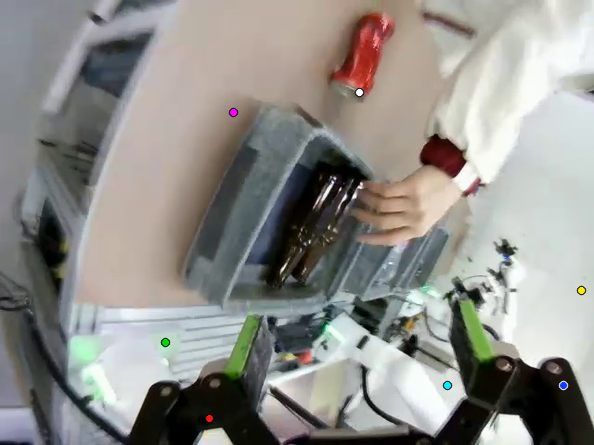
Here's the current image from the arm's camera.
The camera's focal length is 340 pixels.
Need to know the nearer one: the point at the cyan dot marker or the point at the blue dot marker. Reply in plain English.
The point at the blue dot marker is nearer the lens.

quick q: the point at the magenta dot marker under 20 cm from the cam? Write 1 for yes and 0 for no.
0

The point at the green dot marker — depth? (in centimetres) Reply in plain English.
Estimated at 58.9 cm.

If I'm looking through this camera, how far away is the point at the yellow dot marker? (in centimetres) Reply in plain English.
Looks like 252.3 cm.

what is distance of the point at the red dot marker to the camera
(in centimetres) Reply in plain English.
Looks like 8.8 cm.

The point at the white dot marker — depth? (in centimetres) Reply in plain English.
Roughly 41.5 cm.

